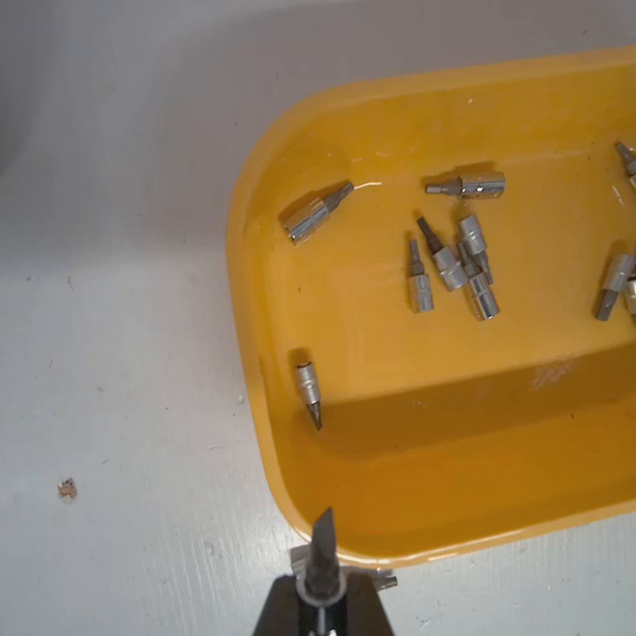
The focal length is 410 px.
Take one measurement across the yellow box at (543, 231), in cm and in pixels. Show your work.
True size ≈ 17.1 cm
Opposite edges: (520, 62), (584, 522)
Size in the image = √((584 − 520)² + (522 − 62)²) = 464 px
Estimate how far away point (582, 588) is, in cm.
25.5
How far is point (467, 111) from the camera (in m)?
0.16
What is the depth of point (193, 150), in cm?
18.8
